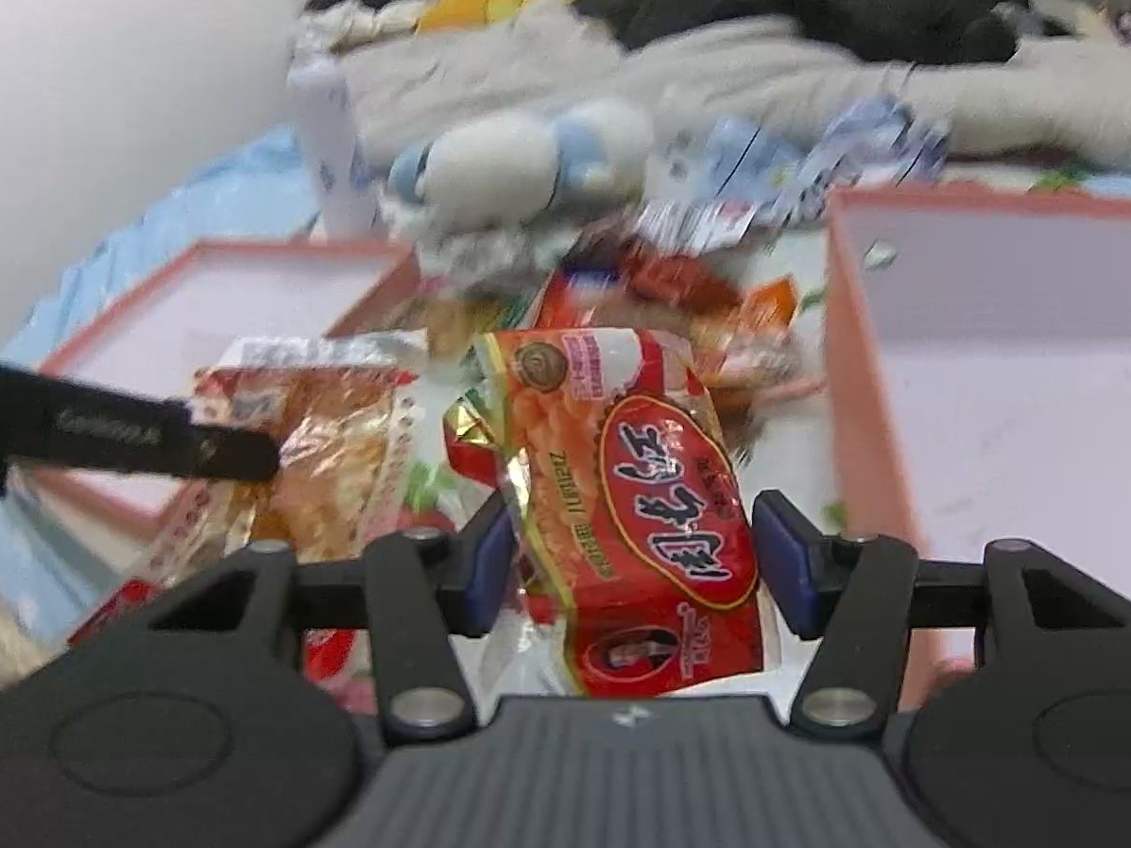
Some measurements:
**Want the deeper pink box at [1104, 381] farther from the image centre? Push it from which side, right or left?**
left

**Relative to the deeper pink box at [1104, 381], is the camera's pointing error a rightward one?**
no

